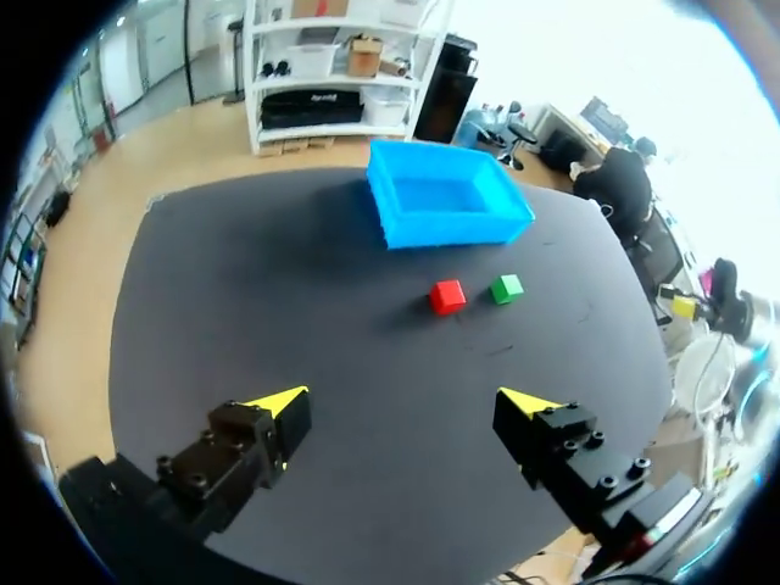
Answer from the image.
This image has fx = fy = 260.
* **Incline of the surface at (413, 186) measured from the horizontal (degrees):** 3°
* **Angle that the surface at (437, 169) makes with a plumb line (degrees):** 6°
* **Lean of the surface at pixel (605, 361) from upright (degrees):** 90°
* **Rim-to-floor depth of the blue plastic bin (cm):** 6.7 cm
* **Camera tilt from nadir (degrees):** 30°
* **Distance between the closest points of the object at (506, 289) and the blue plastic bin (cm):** 6.4 cm
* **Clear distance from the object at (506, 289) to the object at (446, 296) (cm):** 6.5 cm
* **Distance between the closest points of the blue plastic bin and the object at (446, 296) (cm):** 6.5 cm
